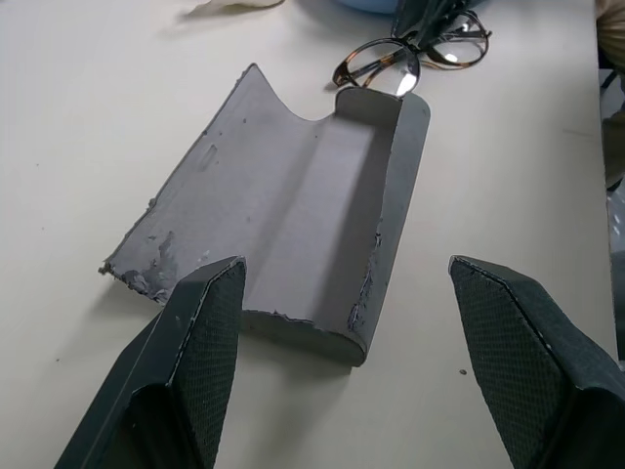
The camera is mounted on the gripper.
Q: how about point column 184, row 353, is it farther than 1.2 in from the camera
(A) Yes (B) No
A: A
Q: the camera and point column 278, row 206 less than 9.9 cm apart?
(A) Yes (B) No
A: B
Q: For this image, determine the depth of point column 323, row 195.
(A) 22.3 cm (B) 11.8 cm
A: A
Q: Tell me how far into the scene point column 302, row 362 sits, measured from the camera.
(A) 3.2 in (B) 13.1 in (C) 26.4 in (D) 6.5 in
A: D
